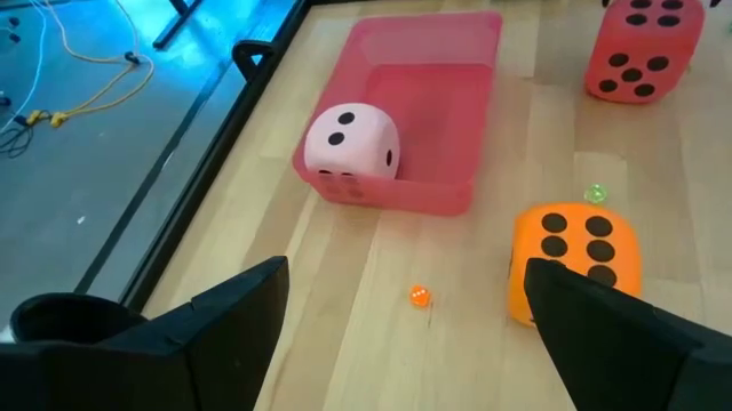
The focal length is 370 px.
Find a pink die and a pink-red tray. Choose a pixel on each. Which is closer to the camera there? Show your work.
Pink die: pixel (351, 138), depth ≈ 35.2 cm
Pink-red tray: pixel (415, 64), depth ≈ 49.2 cm
Depths: 35.2 < 49.2
Answer: pink die
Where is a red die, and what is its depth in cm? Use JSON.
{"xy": [649, 33], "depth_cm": 32.4}
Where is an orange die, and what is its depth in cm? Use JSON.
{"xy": [570, 233], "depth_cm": 25.9}
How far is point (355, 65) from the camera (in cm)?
48.0
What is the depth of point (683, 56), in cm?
32.5
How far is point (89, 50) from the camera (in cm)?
255.9
